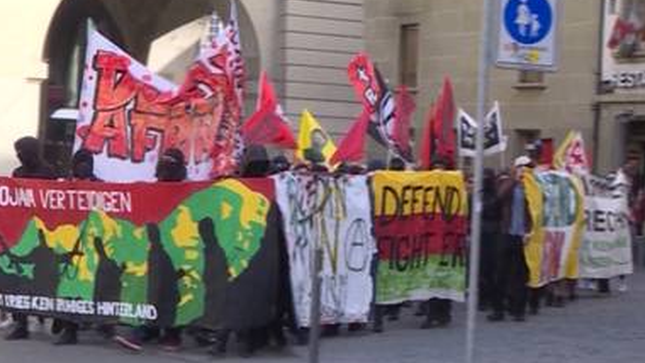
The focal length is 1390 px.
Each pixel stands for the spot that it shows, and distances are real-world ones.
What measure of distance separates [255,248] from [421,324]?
3771 mm

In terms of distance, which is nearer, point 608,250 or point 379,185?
point 379,185

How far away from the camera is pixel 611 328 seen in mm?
16371

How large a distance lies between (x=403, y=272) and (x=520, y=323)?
210 centimetres

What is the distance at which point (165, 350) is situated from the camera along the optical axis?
13.0 meters

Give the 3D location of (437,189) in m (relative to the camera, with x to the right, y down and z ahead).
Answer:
(1.29, 0.08, 15.80)

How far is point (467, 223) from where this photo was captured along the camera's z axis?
53.0 feet

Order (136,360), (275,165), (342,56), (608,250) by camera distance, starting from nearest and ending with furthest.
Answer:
(136,360), (275,165), (608,250), (342,56)

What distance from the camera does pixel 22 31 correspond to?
24.2 metres

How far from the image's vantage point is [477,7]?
123ft

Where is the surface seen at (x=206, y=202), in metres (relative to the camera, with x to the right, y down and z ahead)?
(-1.07, 0.20, 12.77)

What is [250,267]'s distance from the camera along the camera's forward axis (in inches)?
496

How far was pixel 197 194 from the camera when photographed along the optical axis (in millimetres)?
12836

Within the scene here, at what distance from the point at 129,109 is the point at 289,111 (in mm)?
12192

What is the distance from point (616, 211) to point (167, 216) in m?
9.22

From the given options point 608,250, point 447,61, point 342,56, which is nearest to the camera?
point 608,250

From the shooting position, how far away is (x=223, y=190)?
12.8 meters

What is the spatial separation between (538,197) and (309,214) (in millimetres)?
5165

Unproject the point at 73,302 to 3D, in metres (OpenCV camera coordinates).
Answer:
(-2.39, 1.17, 13.30)

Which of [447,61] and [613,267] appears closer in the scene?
[613,267]

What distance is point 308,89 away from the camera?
27.2 m

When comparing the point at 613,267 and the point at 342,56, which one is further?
the point at 342,56

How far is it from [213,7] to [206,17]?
544 cm
